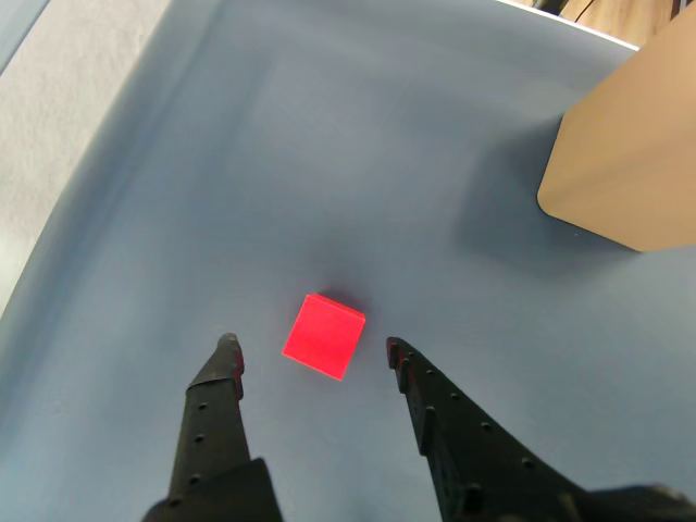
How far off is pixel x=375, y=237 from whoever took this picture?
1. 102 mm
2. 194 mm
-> 2
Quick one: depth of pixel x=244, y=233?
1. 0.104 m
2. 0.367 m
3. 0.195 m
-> 3
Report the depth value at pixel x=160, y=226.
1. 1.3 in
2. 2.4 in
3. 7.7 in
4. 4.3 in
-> 3
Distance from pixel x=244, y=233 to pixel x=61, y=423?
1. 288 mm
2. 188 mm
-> 2
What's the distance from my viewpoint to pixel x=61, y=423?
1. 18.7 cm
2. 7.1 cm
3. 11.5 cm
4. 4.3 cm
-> 1
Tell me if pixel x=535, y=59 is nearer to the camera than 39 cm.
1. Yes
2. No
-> 1
